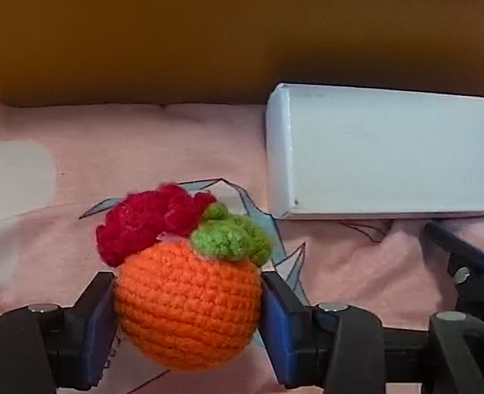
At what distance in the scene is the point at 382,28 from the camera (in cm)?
20.9

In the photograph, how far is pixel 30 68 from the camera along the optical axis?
19.7 cm

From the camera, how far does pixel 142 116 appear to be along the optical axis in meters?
0.228

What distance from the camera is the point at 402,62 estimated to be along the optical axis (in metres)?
0.230

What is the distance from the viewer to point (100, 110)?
0.225 m

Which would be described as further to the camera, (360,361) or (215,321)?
(215,321)

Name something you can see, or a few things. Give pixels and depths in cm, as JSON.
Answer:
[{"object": "flat white box", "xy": [395, 157], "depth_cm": 21.8}, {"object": "crocheted orange toy", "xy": [187, 311], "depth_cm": 12.6}]

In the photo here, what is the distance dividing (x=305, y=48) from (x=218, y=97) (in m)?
0.046

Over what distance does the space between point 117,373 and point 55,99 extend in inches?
4.55

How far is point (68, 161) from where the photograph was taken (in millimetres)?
209

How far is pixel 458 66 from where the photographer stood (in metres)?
0.238

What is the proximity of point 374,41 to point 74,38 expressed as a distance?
12.1 cm

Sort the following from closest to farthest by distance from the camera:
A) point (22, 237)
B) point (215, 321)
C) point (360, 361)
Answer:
1. point (360, 361)
2. point (215, 321)
3. point (22, 237)

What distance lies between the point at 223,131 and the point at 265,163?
0.074 ft

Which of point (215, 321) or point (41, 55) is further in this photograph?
point (41, 55)

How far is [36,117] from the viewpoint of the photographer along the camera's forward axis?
0.216 metres

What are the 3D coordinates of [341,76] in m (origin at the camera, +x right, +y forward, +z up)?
(0.045, 0.235, 0.053)

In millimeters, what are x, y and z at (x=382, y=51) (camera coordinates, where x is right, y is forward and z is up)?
(61, 223, 62)
